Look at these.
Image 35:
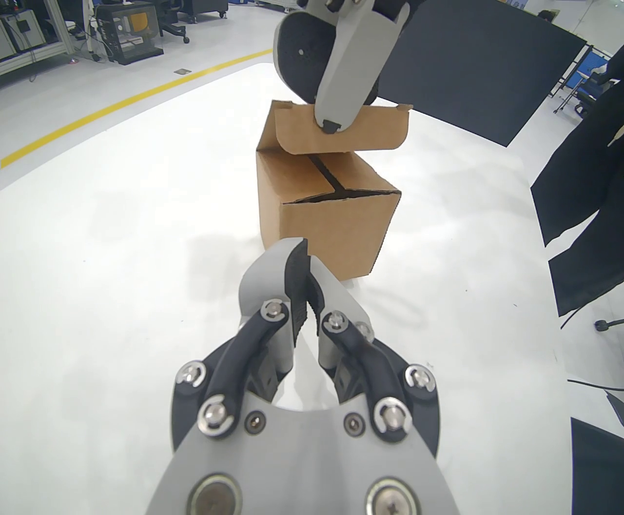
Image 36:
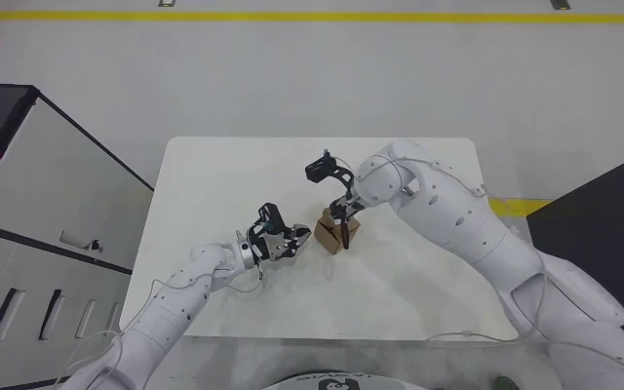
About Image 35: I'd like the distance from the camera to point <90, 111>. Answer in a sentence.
That's 142.8cm.

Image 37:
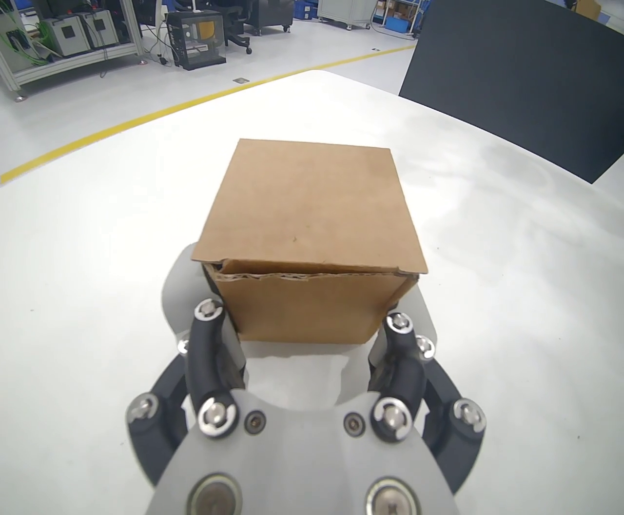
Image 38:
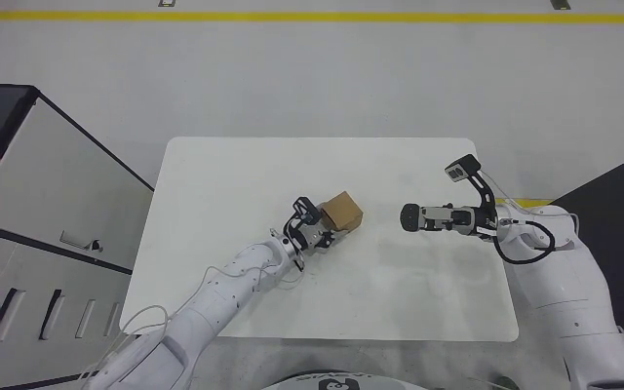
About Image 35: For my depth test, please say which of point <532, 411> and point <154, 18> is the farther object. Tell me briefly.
Point <154, 18>, by depth.

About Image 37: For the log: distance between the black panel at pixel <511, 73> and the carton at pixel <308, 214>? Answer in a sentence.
I get 100.4cm.

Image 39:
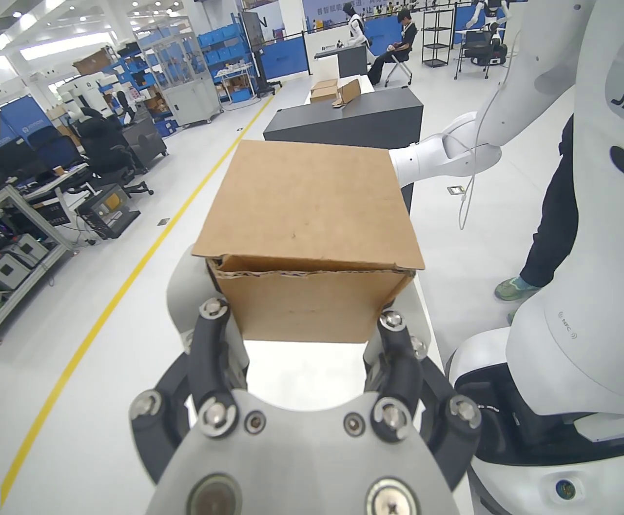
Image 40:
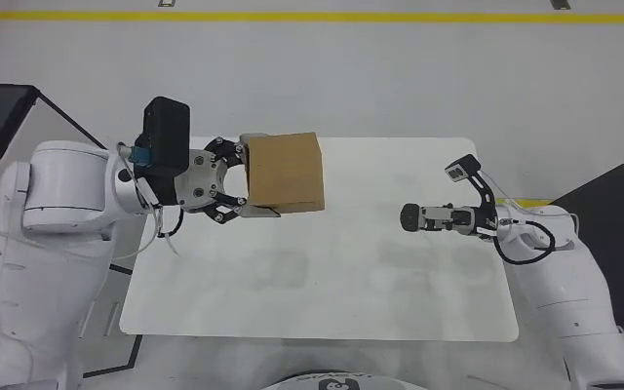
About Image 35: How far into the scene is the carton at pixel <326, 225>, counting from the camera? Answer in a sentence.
It's about 14.8cm away.

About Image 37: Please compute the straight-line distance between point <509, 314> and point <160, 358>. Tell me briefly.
Estimated: 24.5cm.

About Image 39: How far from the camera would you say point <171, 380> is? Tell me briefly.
Estimated at 8.1cm.

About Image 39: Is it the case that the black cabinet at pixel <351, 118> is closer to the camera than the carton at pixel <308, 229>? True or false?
False.

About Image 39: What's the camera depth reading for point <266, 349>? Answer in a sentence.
It's 61.2cm away.

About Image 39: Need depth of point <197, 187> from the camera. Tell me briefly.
Estimated at 295.0cm.

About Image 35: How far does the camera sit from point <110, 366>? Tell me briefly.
Looks like 15.3cm.

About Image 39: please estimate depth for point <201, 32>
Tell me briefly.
About 498.1cm from the camera.

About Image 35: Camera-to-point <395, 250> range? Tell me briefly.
24.7cm or so.

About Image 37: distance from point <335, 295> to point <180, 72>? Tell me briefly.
About 286.4cm apart.

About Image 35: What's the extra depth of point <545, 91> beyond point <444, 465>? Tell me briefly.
By about 54.4cm.

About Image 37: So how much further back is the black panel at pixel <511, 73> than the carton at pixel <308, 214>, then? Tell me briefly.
By about 54.4cm.

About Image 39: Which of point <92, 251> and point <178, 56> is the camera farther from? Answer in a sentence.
Point <178, 56> is the farther one.

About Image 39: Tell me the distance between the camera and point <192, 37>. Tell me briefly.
468.0cm.

